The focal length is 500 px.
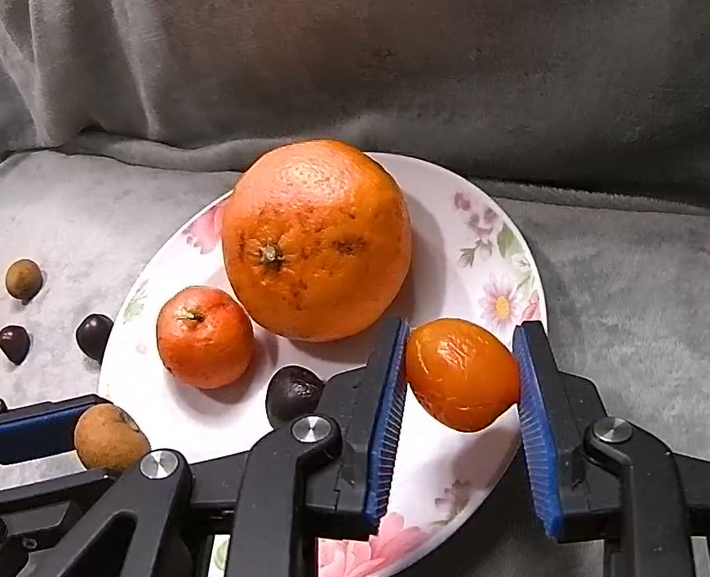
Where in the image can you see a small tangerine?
(206, 337)

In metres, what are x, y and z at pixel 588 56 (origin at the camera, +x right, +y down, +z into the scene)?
(0.080, -0.080, 0.148)

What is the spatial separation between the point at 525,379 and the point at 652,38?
12.1cm

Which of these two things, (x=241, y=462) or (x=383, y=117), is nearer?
(x=241, y=462)

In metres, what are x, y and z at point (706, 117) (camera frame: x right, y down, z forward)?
(0.125, -0.059, 0.140)

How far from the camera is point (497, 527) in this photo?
0.465 feet

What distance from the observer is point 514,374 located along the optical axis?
0.352ft

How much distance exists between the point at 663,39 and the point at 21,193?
0.514m

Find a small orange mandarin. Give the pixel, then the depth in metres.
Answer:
(461, 374), 0.106 metres

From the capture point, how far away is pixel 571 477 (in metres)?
0.071

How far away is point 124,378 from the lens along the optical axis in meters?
0.198

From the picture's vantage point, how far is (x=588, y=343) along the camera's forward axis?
0.163m

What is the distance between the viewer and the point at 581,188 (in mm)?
201

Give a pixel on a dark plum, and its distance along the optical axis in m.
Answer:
(291, 392), 0.169 m

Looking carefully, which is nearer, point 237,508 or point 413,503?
point 237,508

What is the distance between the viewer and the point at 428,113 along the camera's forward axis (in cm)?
21.2

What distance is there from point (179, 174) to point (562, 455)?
30.5cm

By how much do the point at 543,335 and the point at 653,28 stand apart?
0.358 ft

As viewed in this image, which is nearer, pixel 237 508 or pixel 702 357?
pixel 237 508

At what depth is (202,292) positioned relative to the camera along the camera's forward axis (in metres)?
0.196
